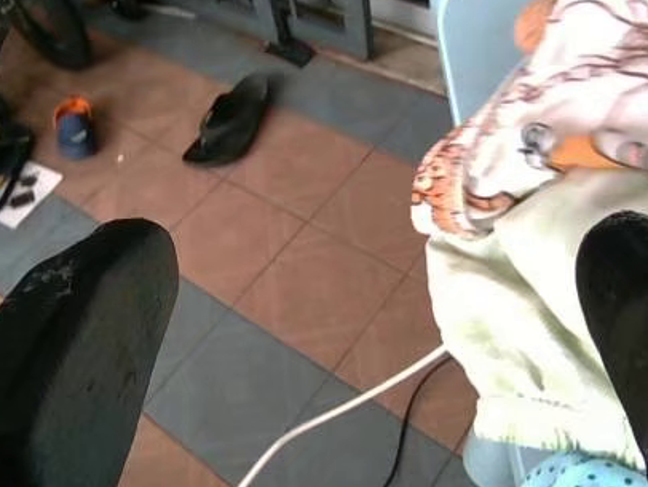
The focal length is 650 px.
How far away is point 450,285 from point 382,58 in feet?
3.422

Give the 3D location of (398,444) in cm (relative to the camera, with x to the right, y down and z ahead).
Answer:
(9.8, 26.3, 85.4)

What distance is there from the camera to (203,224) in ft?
3.569

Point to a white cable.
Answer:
(276, 443)

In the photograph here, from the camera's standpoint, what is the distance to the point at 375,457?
85.1cm

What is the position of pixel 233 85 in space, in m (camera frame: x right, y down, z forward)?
(-0.175, -0.311, 1.258)

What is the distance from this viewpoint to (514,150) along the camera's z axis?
215 millimetres

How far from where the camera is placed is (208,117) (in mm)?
1156

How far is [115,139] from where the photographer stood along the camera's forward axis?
4.041 ft

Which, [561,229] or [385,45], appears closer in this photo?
[561,229]

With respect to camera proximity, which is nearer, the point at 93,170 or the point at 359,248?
the point at 359,248

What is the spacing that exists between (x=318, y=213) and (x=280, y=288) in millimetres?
146

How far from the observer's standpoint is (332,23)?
4.016ft

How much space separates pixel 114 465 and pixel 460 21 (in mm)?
320

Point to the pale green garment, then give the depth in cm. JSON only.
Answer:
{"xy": [543, 315], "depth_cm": 21.4}

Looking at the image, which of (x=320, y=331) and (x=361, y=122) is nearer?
(x=320, y=331)

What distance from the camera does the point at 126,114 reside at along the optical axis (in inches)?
49.81

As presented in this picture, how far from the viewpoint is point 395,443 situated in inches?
33.69

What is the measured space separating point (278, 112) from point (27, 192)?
484 millimetres
